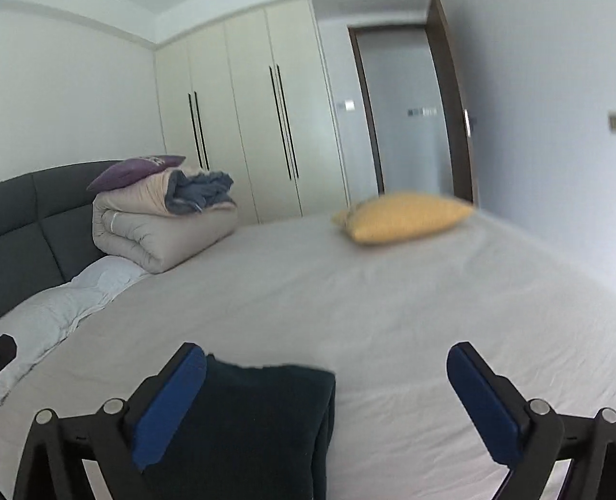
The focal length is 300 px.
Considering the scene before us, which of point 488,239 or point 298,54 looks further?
point 298,54

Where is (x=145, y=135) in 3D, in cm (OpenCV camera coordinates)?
(-165.8, -115.3, 247.6)

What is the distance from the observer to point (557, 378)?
0.274m

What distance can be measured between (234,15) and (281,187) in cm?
208.2

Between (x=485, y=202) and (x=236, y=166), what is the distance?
2656 mm

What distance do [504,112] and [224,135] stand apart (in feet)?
9.011

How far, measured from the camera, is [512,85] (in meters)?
1.745

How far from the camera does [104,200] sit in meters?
1.365

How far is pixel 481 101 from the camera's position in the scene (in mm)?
2317

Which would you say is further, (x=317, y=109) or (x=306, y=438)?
(x=317, y=109)

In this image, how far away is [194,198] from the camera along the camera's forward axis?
1.393 meters

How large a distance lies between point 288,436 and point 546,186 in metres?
2.406

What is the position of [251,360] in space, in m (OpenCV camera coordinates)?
(-0.110, 0.212, 0.527)

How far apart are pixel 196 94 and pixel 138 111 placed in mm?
664

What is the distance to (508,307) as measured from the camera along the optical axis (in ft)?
1.567

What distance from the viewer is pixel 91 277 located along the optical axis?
47.68 inches

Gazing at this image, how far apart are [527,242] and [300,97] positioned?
258.8 centimetres

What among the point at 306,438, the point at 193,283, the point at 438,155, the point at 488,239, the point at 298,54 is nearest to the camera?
the point at 306,438

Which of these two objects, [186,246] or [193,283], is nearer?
[193,283]

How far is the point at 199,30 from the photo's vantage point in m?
2.433

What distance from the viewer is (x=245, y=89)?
8.719 ft

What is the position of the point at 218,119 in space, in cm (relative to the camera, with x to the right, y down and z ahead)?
(-95.0, -135.7, 275.3)

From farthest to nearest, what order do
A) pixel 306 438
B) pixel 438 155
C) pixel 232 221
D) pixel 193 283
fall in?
pixel 438 155
pixel 232 221
pixel 193 283
pixel 306 438
